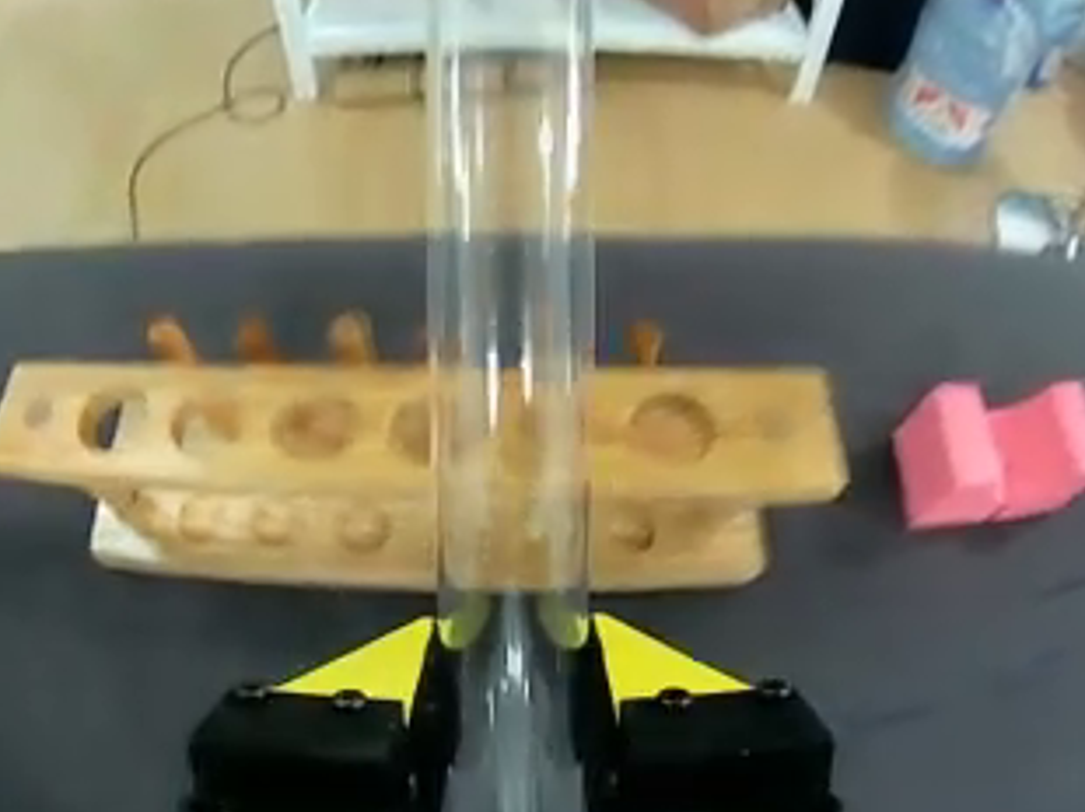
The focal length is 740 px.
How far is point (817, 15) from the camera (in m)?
1.40
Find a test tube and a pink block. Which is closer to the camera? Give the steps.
Test tube: pixel (505, 85), depth ≈ 8.8 cm
Pink block: pixel (943, 449), depth ≈ 24.0 cm
Compare the depths: 8.8 < 24.0
Answer: test tube
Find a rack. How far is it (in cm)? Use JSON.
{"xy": [631, 29], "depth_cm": 143.0}
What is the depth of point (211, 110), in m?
1.54
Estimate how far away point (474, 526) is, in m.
0.09
